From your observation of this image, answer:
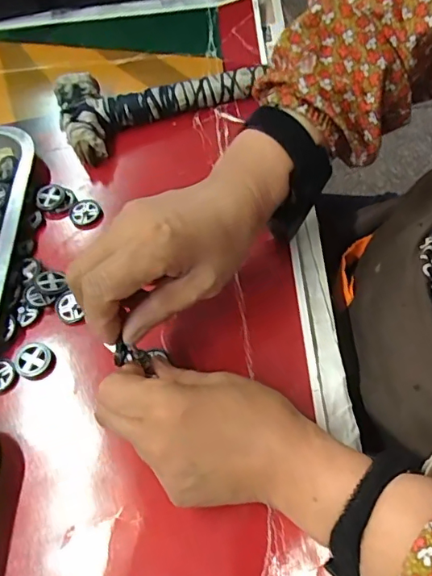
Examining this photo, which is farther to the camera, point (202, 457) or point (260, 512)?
point (260, 512)

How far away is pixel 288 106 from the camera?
341mm

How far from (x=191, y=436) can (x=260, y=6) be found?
0.50m

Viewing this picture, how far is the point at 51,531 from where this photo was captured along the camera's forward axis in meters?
0.34

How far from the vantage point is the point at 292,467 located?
0.902 ft

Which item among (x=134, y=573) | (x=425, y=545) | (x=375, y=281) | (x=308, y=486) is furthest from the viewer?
(x=375, y=281)

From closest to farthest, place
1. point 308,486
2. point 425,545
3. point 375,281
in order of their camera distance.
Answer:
point 425,545, point 308,486, point 375,281

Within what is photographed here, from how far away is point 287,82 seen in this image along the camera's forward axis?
13.53 inches

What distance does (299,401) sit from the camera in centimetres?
35.1

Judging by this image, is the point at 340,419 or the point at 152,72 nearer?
the point at 340,419

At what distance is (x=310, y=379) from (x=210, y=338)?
8.5 centimetres

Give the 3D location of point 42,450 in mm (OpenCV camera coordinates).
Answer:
(-122, 118, 368)

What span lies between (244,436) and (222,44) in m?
0.43

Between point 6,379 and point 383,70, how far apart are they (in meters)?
0.35

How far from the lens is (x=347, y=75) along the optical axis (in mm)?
336

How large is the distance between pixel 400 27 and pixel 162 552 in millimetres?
376

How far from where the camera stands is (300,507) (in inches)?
10.77

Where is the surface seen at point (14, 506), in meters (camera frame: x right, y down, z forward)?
(-0.135, 0.151, 0.351)

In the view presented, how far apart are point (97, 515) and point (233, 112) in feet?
1.26

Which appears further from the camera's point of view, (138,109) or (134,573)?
(138,109)

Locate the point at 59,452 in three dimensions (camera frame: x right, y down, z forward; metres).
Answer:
(-0.109, 0.119, 0.364)

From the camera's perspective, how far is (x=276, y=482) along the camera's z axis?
28.3cm

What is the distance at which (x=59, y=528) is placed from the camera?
33.6 cm
